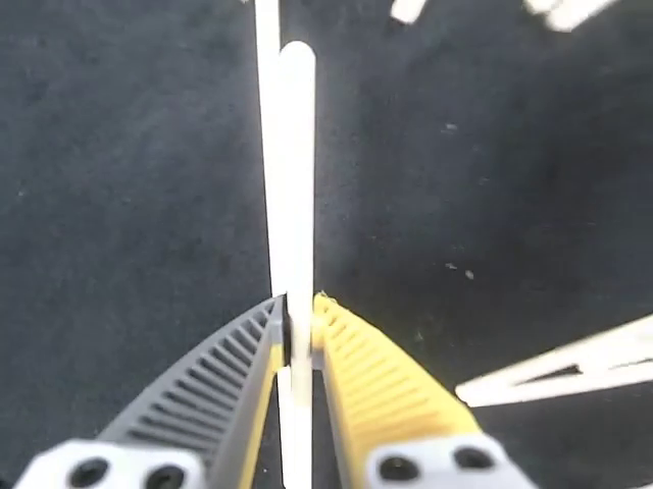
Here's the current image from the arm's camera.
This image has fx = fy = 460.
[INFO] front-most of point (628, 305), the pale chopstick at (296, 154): the pale chopstick at (296, 154)
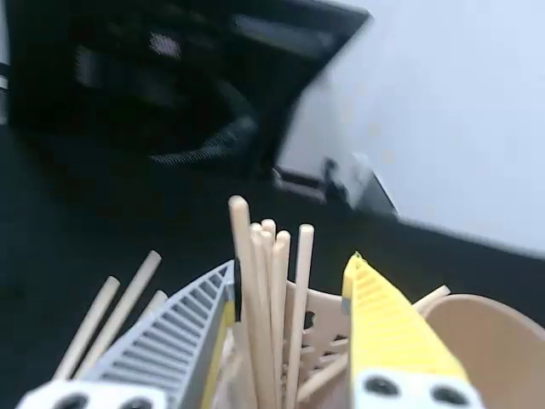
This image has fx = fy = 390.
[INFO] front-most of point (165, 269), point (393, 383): point (393, 383)
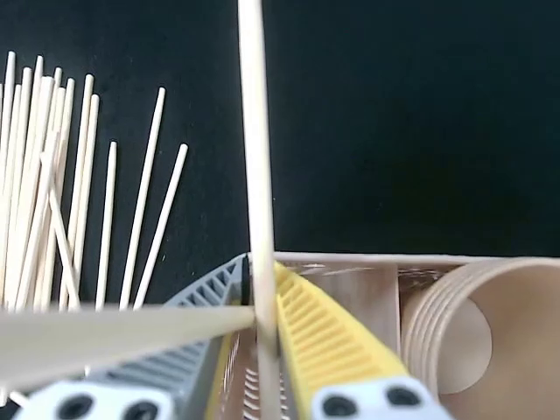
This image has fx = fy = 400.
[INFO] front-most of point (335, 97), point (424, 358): point (424, 358)
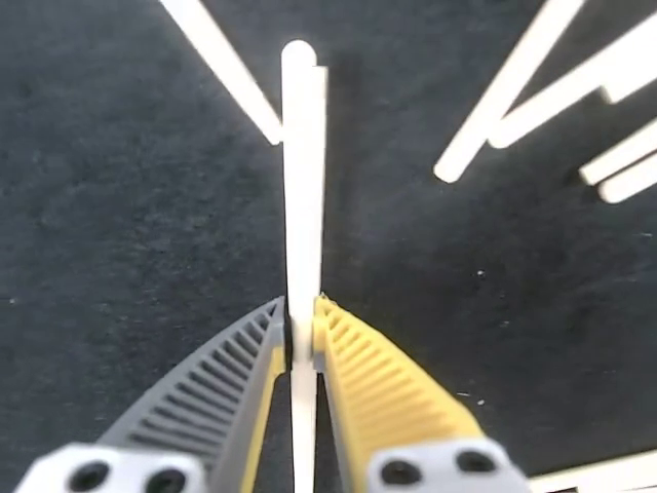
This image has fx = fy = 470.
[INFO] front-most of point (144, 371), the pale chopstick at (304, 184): the pale chopstick at (304, 184)
